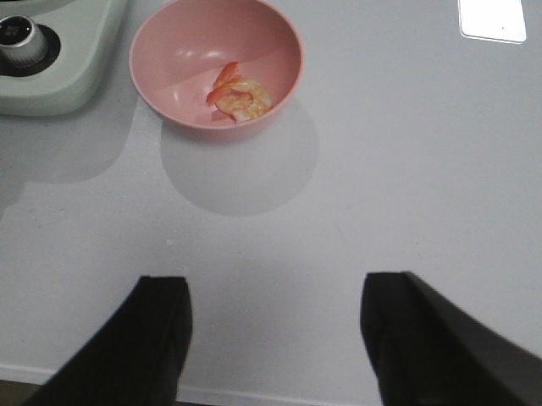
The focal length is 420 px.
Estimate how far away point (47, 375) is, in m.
0.286
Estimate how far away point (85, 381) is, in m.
0.072
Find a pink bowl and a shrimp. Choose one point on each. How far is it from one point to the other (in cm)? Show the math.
Pink bowl: at (183, 46), depth ≈ 35.9 cm
Shrimp: at (241, 97), depth ≈ 35.5 cm
Difference in the image plane ≈ 6.7 cm
Depth difference = 35.9 − 35.5 = 0.4 cm
Distance = √(difference in the image plane² + depth difference²) = √(6.7² + 0.4²) = 6.7 cm
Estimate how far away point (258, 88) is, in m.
0.355
